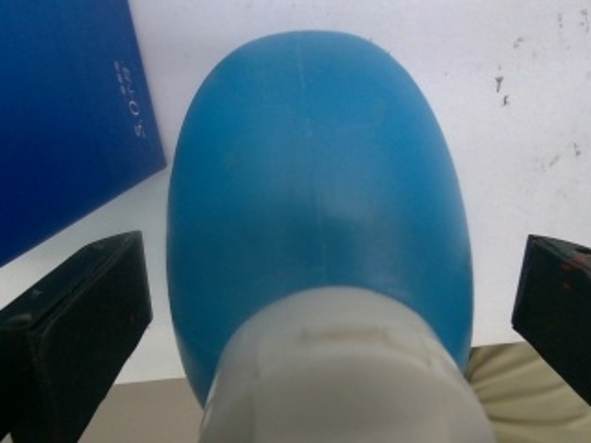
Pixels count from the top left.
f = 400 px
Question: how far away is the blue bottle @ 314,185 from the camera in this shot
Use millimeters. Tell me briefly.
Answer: Around 76 millimetres.

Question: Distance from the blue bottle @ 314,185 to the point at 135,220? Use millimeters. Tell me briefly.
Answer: ~181 millimetres

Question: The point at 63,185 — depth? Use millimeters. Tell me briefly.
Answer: Somewhere near 116 millimetres.

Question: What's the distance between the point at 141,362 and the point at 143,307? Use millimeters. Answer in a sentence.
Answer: That's roughly 199 millimetres.

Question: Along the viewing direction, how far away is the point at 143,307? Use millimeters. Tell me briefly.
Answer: Close to 93 millimetres.

